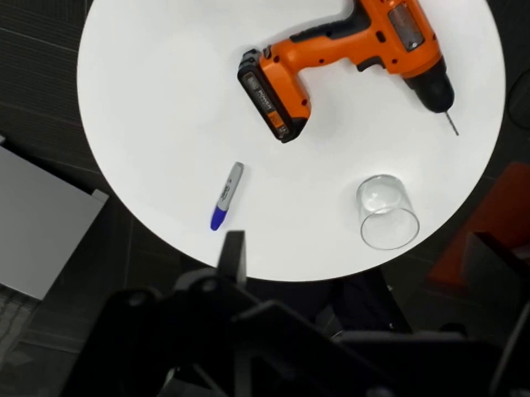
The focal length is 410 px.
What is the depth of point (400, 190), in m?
0.615
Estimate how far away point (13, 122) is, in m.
1.408
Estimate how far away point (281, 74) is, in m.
0.494
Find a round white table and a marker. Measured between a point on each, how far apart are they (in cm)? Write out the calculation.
Round white table: pixel (158, 99), depth ≈ 57.5 cm
Marker: pixel (227, 194), depth ≈ 65.9 cm
Difference in the image plane ≈ 16.1 cm
Depth difference = 65.9 - 57.5 = 8.4 cm
Straight-line distance = √(difference in the image plane² + depth difference²) = √(16.1² + 8.4²) = 18.2 cm
